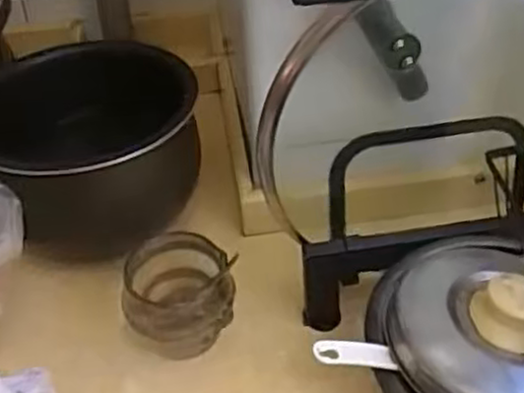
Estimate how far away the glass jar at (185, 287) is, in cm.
62.5
